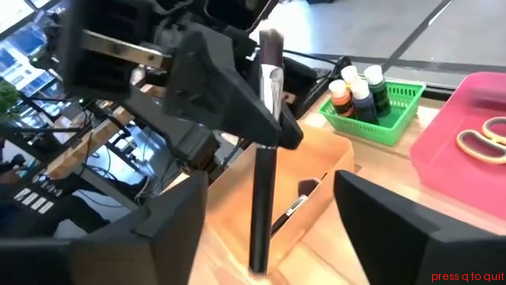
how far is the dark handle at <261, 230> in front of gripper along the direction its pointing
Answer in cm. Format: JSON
{"answer_cm": 1.3}
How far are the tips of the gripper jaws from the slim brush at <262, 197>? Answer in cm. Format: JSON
{"answer_cm": 2.8}
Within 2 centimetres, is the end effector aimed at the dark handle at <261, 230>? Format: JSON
{"answer": false}
